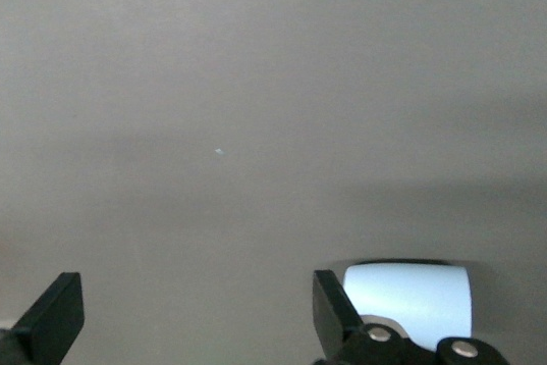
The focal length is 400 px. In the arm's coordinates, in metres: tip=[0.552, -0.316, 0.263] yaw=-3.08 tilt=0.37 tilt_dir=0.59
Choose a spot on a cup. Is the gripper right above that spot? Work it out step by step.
Cup: at (409, 299)
Where the gripper would land: (296, 139)
Error right in the picture: about 0.118 m
Error up in the picture: about -0.136 m
Picture right, in the arm's axes = (cos(yaw), sin(yaw)) = (cos(-3.08), sin(-3.08)) = (-0.998, -0.062)
Picture up, in the arm's axes = (-sin(yaw), cos(yaw)) = (0.062, -0.998)
Move = error right * picture right + error up * picture up = 0.118 * (-0.998, -0.062) + (-0.136) * (0.062, -0.998) = (-0.126, 0.128) m
Target = tip + move = (0.552, -0.316) + (-0.126, 0.128) = (0.426, -0.188) m
Distance to move = sqrt((-0.126)^2 + 0.128^2) = 0.180 m
Lined up (within 0.02 m)? 0.180 >= 0.02, so no
